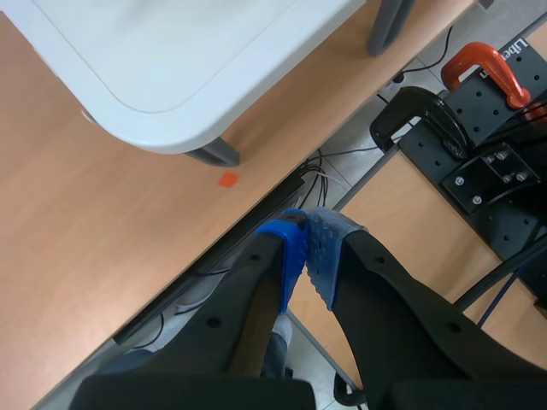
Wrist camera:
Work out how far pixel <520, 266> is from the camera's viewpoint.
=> Around 36.2 cm.
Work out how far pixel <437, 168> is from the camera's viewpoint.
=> Around 40.1 cm.
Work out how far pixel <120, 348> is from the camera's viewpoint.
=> Around 83.4 cm.
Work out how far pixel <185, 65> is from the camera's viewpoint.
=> Around 21.7 cm.
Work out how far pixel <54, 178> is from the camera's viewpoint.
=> Around 46.3 cm.
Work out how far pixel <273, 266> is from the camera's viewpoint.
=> Around 9.5 cm.
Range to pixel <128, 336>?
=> Around 64.3 cm.
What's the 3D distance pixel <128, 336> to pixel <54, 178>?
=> Around 34.0 cm.
